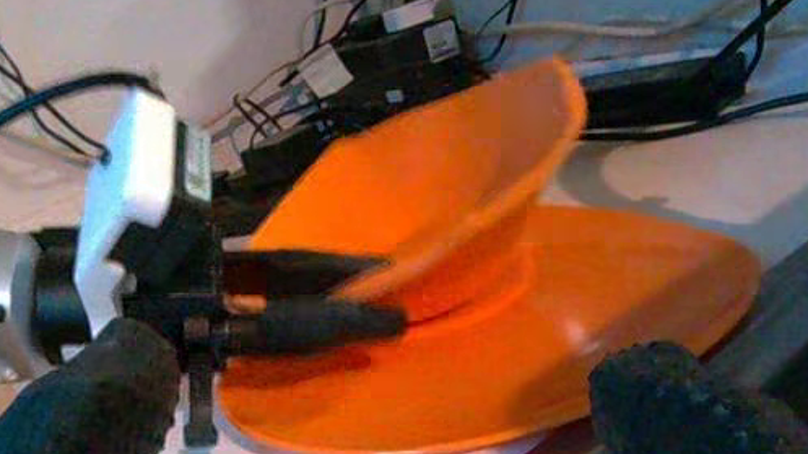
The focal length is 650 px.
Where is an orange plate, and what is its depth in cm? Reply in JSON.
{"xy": [491, 373], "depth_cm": 25.5}
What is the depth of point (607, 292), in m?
0.269
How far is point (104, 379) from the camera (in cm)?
7.9
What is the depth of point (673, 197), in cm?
36.0
